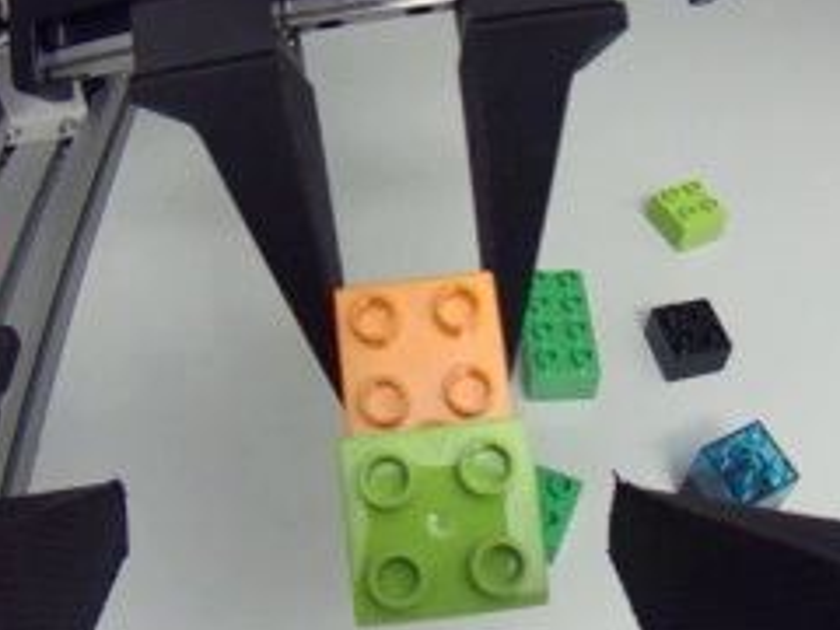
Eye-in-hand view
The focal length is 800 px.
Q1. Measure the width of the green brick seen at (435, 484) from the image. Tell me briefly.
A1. Around 3.0 centimetres, I'd say.

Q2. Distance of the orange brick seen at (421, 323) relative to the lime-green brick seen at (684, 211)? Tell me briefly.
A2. Best guess: 29.8 centimetres.

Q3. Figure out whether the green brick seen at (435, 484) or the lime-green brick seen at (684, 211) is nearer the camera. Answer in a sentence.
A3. It's the green brick.

